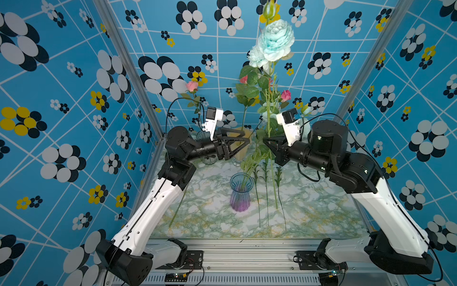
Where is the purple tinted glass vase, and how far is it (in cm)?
(242, 183), 78.0 cm
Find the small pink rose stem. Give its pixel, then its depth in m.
(286, 95), 0.788 m
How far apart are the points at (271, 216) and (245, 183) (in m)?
0.245
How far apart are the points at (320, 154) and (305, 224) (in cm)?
59.1
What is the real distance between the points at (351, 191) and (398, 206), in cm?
9.6
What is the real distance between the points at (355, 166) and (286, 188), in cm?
62.8
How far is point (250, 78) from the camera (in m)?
0.481
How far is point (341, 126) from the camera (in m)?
0.370
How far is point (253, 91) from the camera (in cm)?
48.0
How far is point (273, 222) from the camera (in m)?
0.855
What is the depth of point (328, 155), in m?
0.398
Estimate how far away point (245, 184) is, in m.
0.786
